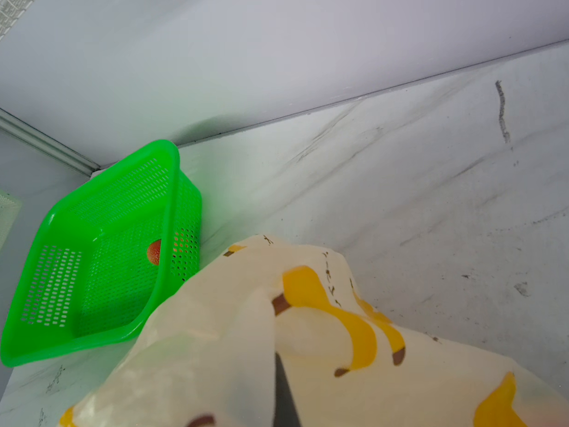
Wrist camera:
the point at x=544, y=148 vs the point at x=92, y=47 farther: the point at x=92, y=47
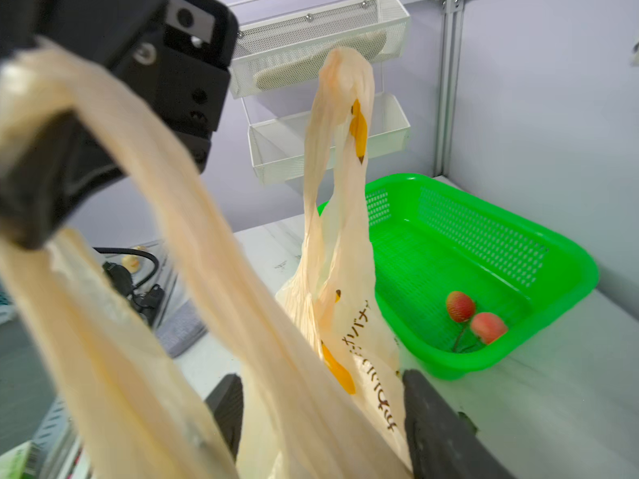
the point at x=207, y=16 vs the point at x=589, y=110 farther: the point at x=589, y=110
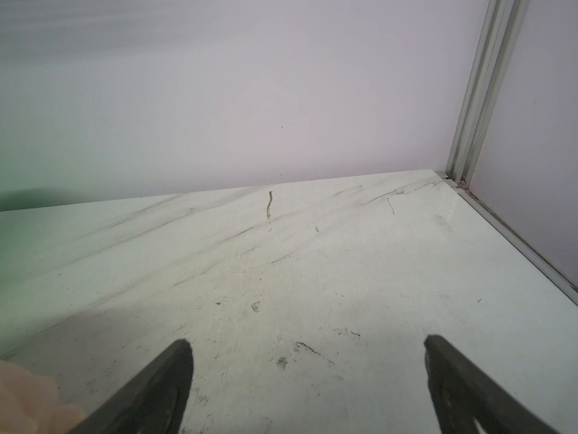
the point at x=545, y=203 vs the point at x=111, y=190 farther: the point at x=111, y=190
